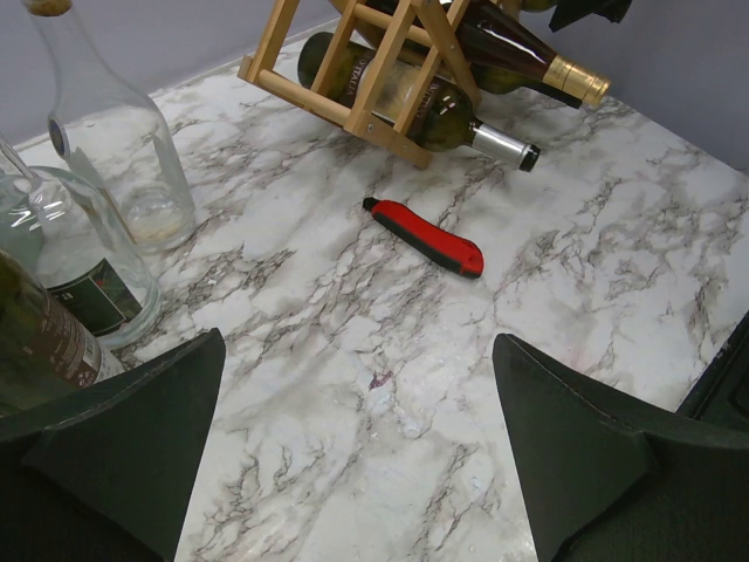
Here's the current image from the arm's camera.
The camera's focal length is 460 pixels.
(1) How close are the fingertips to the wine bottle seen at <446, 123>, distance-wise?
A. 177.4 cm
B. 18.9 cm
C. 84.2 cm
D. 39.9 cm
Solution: D. 39.9 cm
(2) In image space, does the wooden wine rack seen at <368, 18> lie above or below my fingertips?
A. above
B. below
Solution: A. above
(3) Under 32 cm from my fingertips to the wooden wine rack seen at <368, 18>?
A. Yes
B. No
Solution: B. No
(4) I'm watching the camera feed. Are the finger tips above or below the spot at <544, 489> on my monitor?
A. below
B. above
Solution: B. above
